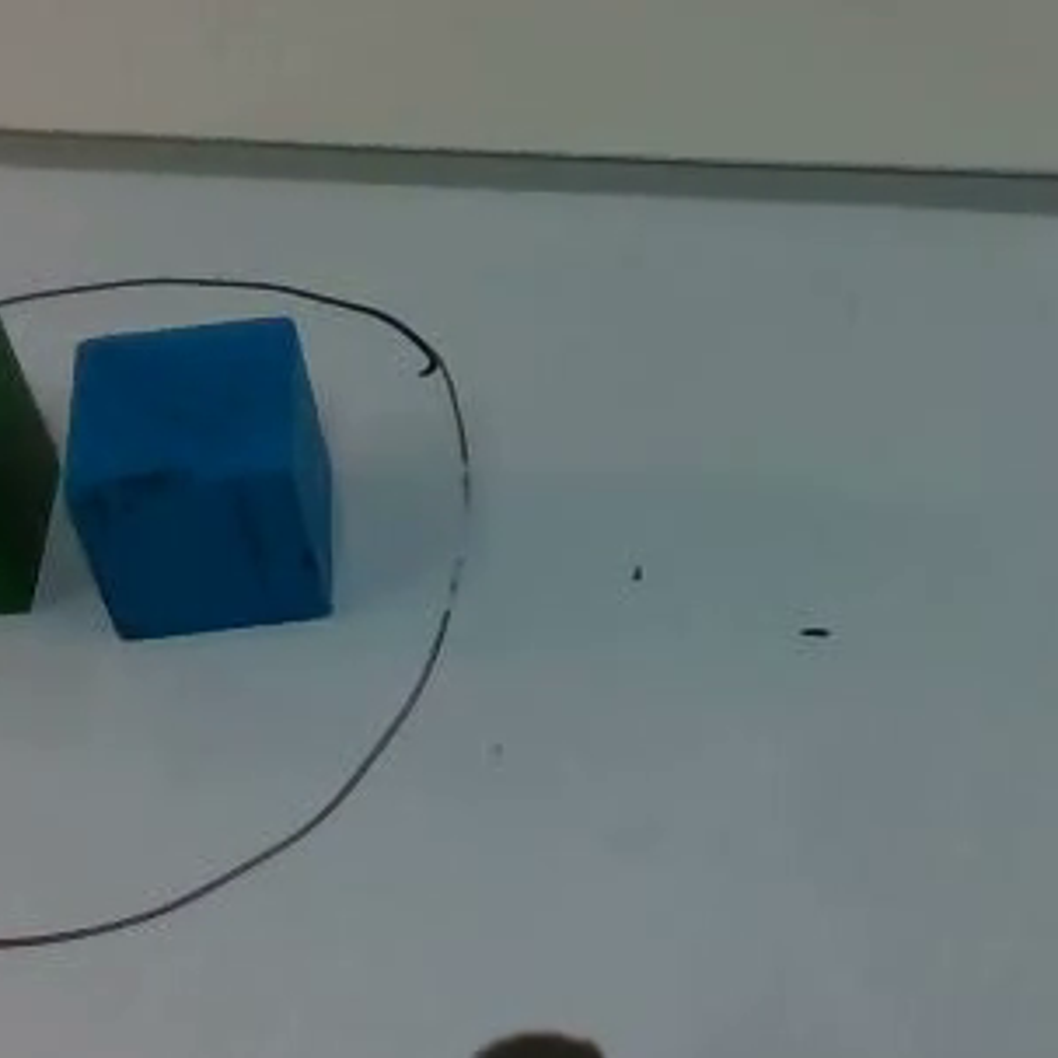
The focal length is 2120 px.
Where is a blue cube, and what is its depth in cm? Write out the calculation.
Location: (193, 441)
Opposite edges: (182, 331), (213, 629)
Apparent size = √((213 - 182)² + (629 - 331)²) = 300 px
Real size ≈ 6.7 cm
Distance = focal length · real size / apparent size = 2120 · 6.7 / 300 = 47.3 cm
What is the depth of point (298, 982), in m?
0.426
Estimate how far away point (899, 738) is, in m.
0.458
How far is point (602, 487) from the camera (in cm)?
51.2
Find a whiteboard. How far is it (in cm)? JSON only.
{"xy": [752, 801], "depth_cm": 44.9}
